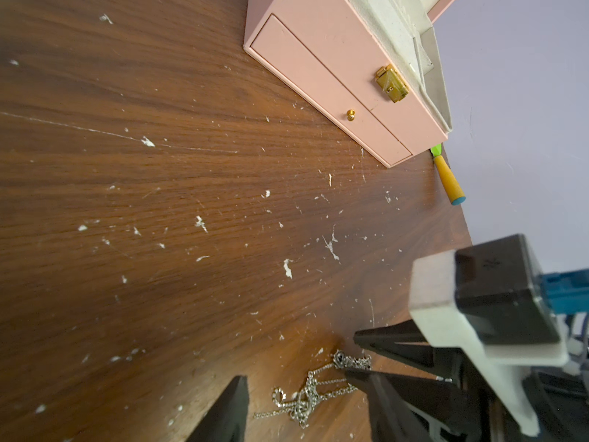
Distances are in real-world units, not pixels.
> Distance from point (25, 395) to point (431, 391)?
0.198 meters.
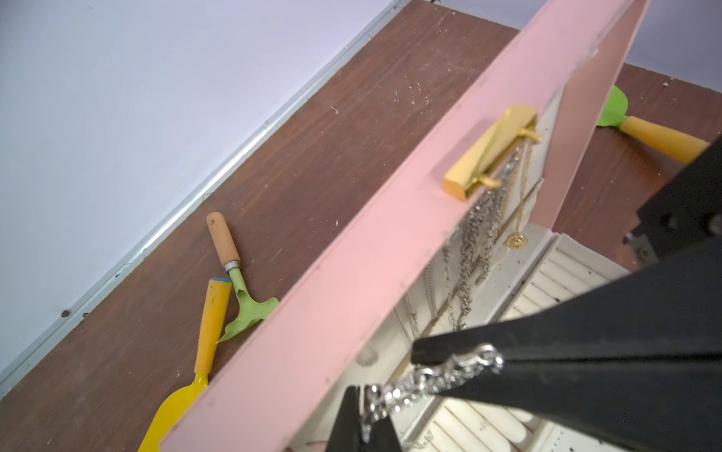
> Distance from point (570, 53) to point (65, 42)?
0.411 meters.
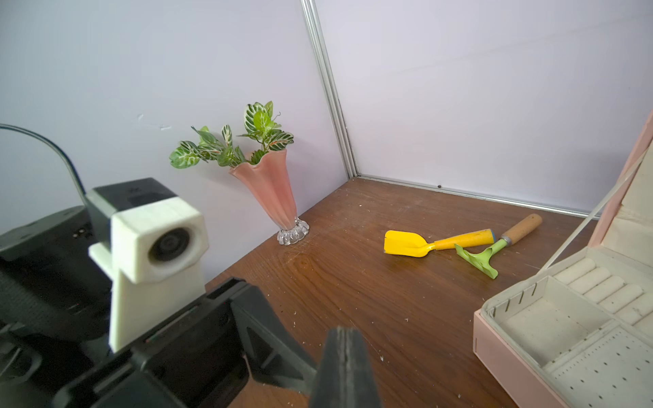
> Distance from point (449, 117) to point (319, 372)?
0.595 meters.
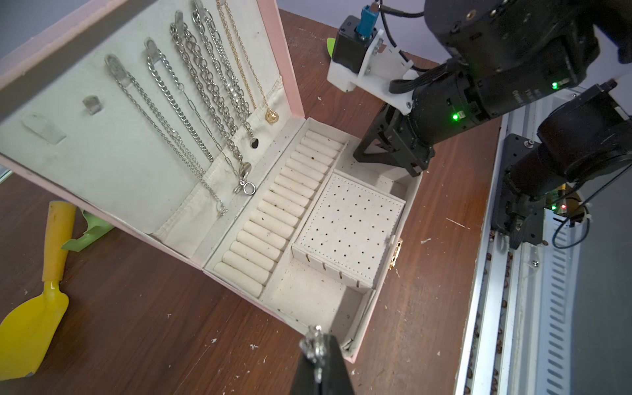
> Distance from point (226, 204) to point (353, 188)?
0.156 meters.
